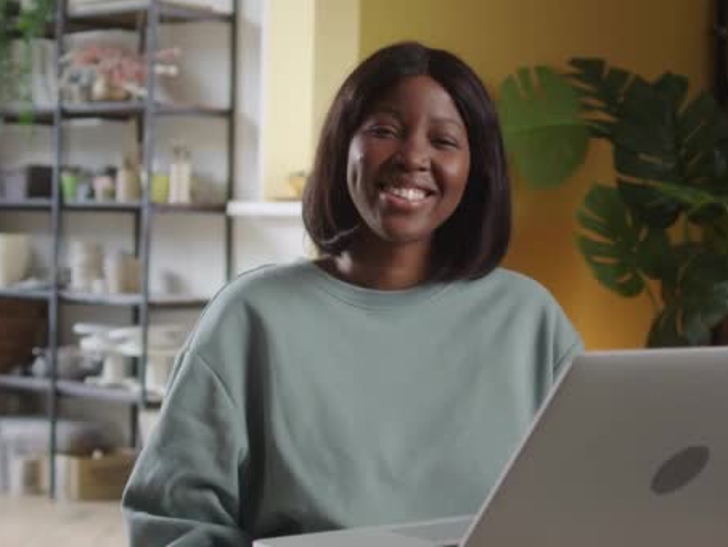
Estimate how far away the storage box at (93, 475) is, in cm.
576.6
